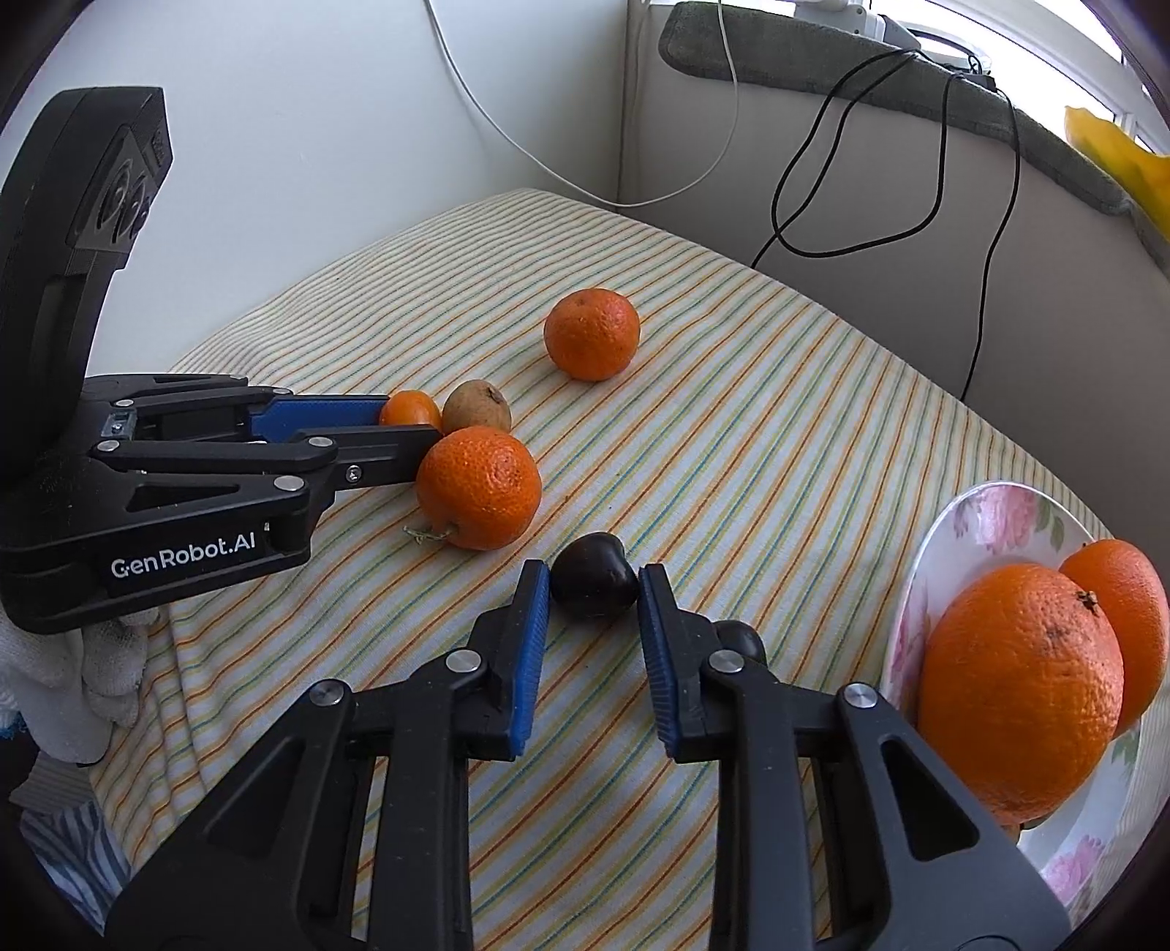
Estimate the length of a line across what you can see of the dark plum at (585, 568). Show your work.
True size: about 2.4 cm
Edges: (573, 541), (609, 620)
Size in the image = sqrt((609 - 573)^2 + (620 - 541)^2) = 87 px
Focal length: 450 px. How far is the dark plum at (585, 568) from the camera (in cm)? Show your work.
Depth = focal length * true size / size in the image = 450 * 2.4 / 87 = 12.4 cm
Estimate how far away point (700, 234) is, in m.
0.384
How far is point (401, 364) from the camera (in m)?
0.189
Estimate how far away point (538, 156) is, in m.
0.336
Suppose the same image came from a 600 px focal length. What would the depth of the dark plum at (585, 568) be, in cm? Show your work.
Depth = focal length * true size / size in the image = 600 * 2.4 / 87 = 16.6 cm
